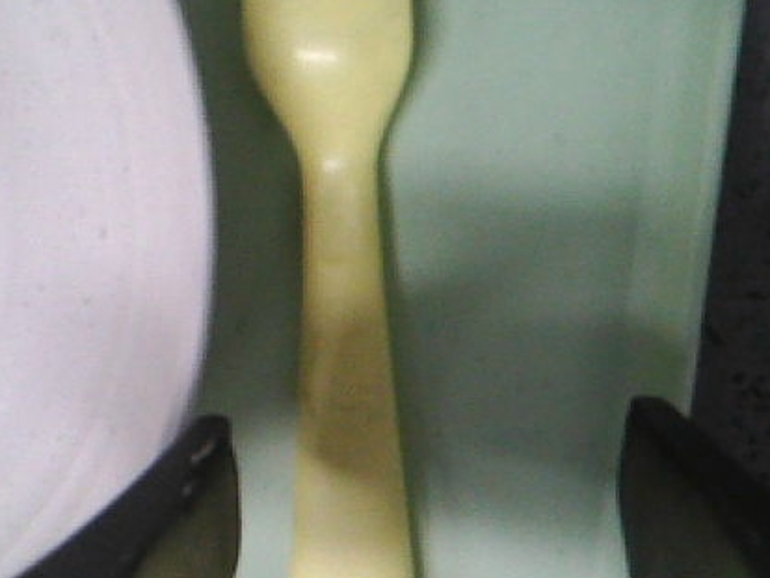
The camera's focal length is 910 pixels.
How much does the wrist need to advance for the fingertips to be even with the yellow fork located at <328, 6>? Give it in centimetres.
The yellow fork located at <328, 6>: 4.4 cm.
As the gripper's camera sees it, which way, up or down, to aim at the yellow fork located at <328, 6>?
Up from the camera's view.
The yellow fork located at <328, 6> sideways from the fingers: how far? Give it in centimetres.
Probably 1.8 cm to the left.
